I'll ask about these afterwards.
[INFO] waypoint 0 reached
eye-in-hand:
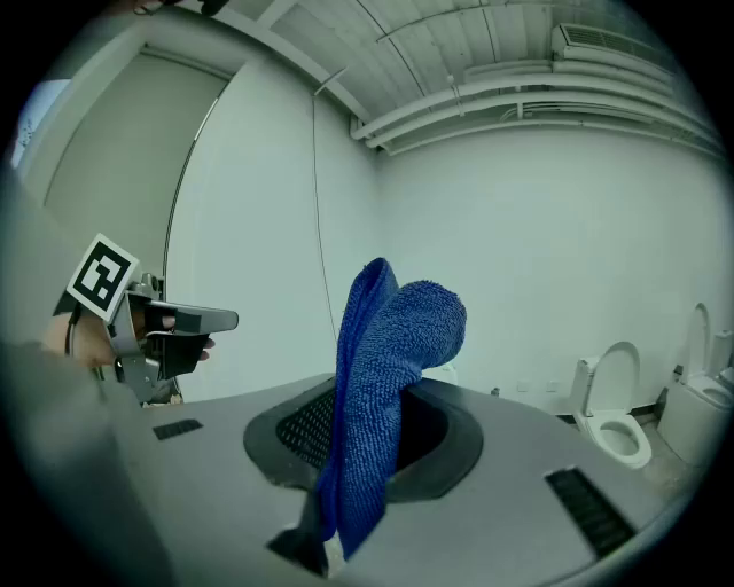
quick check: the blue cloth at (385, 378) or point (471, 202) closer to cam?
blue cloth at (385, 378)

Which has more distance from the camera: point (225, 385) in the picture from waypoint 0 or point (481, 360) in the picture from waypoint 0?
point (481, 360) in the picture from waypoint 0

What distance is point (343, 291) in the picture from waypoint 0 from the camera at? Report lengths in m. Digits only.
1.218

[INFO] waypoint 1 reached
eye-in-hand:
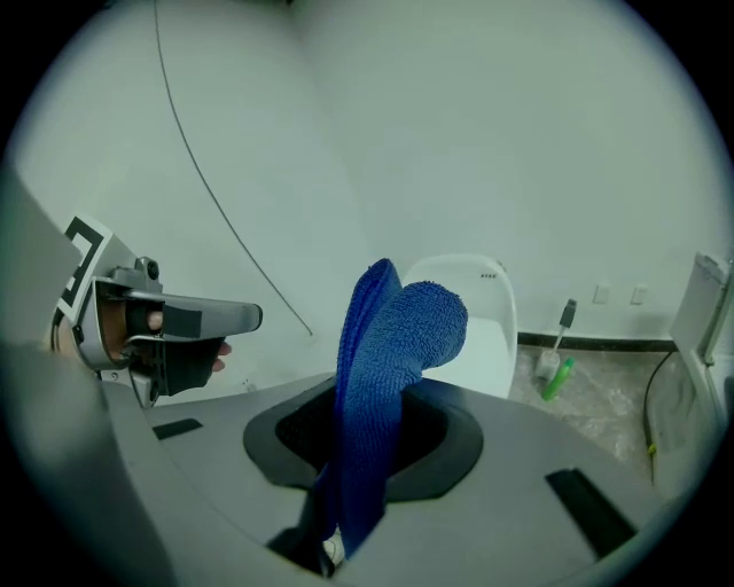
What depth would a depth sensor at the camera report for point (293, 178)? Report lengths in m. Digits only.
0.676

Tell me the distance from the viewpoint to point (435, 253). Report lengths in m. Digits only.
0.851

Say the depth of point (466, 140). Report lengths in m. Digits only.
0.498

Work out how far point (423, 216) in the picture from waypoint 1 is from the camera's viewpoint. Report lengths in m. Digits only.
0.783

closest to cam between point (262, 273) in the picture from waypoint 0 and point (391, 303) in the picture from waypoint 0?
point (391, 303) in the picture from waypoint 0

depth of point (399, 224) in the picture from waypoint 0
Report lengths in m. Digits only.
1.562

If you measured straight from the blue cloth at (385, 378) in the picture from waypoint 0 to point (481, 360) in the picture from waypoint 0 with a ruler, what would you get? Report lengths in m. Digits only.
1.505

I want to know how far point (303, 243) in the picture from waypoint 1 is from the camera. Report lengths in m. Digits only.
0.749

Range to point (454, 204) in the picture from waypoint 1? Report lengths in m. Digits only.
0.674

